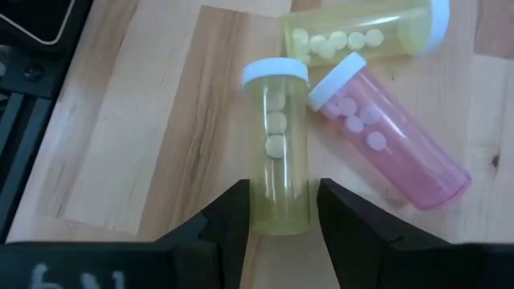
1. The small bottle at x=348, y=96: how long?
7 cm.
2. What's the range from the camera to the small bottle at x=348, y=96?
10 cm.
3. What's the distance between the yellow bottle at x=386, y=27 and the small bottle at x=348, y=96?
4 cm.
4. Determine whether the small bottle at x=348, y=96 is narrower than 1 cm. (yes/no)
No.
